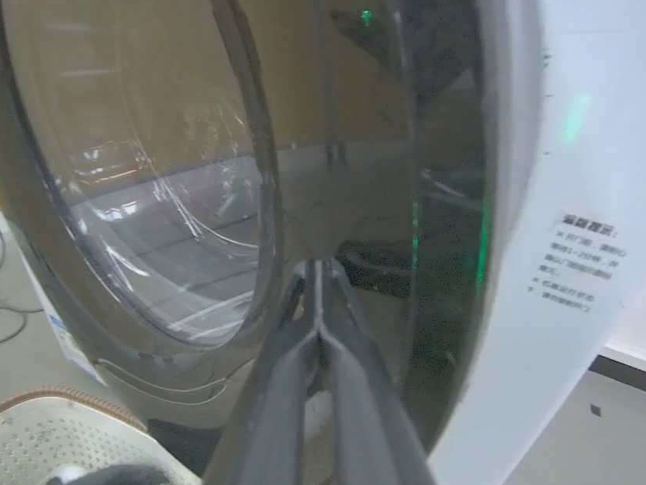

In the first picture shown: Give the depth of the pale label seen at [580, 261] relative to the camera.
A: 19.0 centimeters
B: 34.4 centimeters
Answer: A
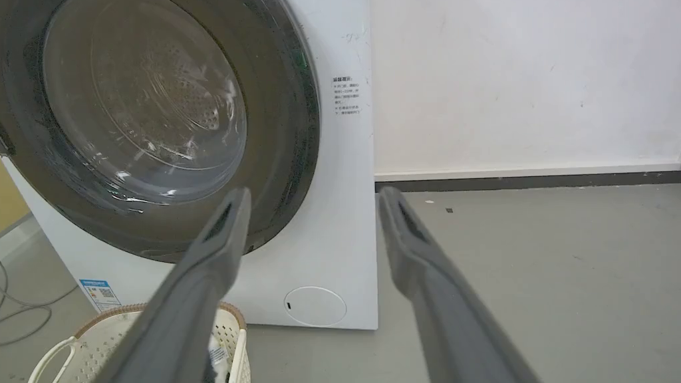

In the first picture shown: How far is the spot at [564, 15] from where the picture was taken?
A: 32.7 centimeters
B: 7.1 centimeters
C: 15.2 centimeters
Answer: C
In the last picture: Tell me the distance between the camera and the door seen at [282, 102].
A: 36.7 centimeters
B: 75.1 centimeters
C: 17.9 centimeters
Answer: A
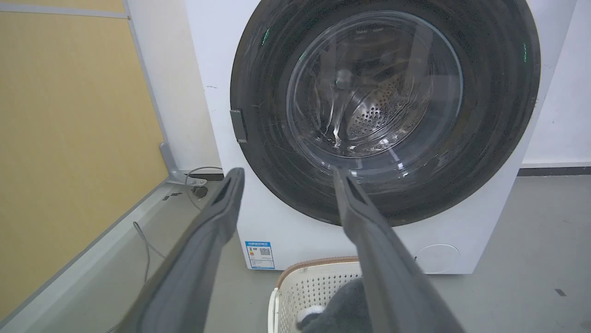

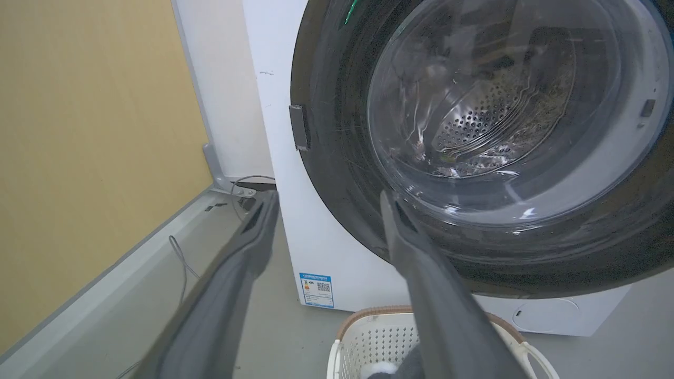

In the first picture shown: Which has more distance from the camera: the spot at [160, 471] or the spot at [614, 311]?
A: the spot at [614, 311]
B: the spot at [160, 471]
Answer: B
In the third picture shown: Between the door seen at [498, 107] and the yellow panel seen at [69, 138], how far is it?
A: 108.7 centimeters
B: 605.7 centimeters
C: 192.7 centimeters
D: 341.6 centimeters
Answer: A
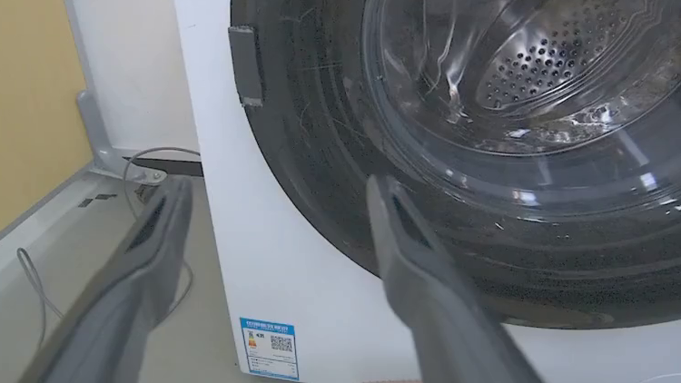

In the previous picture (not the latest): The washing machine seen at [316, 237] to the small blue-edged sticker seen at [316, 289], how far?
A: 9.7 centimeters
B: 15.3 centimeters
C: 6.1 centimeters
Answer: B
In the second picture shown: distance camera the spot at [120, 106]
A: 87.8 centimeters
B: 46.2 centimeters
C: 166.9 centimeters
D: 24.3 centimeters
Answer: B
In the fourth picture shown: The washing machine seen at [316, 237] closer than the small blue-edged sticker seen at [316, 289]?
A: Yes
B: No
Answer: A
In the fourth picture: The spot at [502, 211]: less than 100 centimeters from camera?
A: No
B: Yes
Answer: B
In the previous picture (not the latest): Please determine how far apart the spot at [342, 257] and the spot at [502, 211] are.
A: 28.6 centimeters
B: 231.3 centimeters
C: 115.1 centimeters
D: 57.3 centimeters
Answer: A
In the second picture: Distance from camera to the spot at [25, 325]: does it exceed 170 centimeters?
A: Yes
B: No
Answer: B
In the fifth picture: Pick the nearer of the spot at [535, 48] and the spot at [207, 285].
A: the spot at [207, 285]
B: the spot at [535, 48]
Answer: B
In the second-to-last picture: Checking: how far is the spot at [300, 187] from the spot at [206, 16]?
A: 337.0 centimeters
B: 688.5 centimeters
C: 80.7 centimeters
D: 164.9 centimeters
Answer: C
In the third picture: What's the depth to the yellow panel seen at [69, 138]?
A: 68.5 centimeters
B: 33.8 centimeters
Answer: A
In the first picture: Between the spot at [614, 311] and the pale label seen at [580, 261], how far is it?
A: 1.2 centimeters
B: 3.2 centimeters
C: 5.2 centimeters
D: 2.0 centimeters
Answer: B
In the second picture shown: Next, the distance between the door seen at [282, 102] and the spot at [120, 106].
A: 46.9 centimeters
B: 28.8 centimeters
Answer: B
